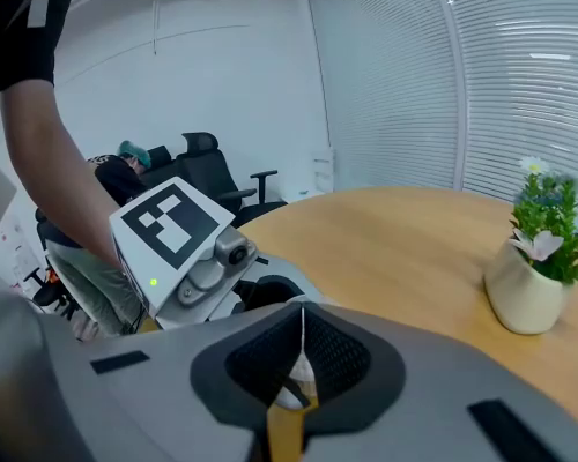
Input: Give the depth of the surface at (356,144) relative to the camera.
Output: about 43.1 in
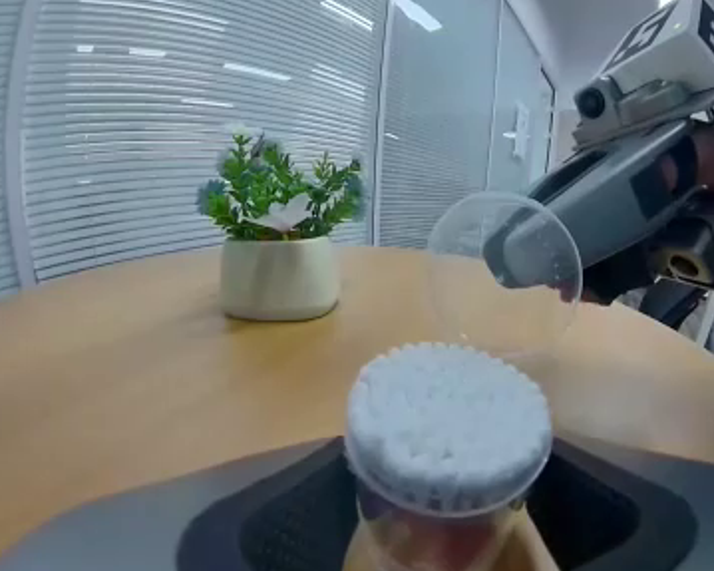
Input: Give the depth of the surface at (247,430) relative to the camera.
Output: about 6.5 in
